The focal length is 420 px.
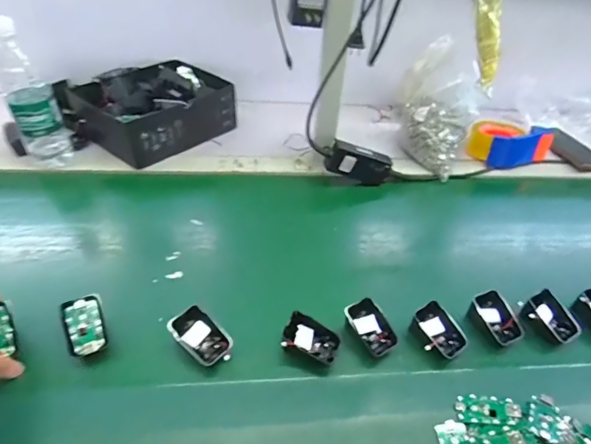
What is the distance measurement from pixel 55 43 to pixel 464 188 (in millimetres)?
940

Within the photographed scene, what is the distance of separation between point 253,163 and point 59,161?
0.338 metres

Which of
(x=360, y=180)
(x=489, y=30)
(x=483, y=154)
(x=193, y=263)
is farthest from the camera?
(x=483, y=154)

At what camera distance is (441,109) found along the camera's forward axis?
81.8cm

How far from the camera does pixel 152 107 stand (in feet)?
2.543

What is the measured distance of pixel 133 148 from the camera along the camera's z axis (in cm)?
71.2

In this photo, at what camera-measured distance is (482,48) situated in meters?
0.291

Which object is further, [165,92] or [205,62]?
[205,62]

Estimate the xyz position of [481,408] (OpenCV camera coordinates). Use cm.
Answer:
(20.5, 20.6, 44.4)

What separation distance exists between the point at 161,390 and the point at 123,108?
47.9cm

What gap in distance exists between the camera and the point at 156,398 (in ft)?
1.593

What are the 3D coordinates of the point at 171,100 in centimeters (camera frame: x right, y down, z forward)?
(-22.4, -21.8, 77.5)

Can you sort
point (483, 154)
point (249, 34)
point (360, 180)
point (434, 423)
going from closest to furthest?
point (434, 423)
point (360, 180)
point (483, 154)
point (249, 34)

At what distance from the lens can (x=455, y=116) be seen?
794 mm

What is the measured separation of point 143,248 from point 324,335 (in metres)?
0.303

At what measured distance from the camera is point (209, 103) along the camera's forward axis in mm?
793

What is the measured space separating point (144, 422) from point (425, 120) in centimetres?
66.2

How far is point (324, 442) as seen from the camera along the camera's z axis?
48.1 cm

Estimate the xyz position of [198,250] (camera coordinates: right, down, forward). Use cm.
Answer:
(-14.3, 4.3, 62.2)

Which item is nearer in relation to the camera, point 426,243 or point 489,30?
point 489,30

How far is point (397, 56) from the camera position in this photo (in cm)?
95.7

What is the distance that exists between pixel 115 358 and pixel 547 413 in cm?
49.8

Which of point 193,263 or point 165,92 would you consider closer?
point 193,263
